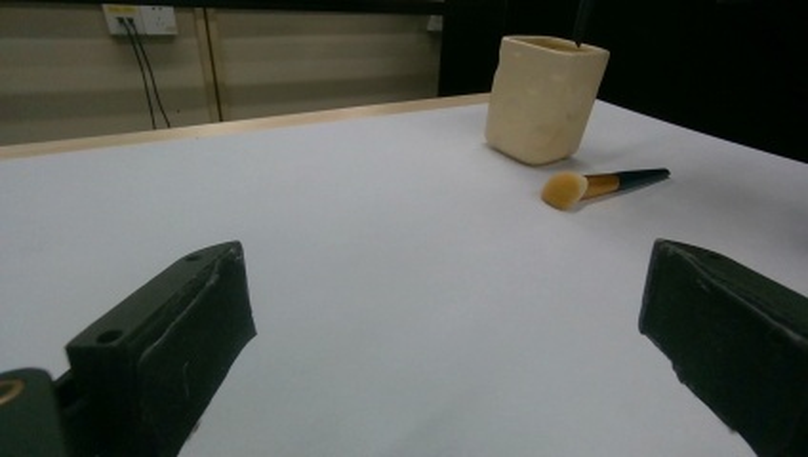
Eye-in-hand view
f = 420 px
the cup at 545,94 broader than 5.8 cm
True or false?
true
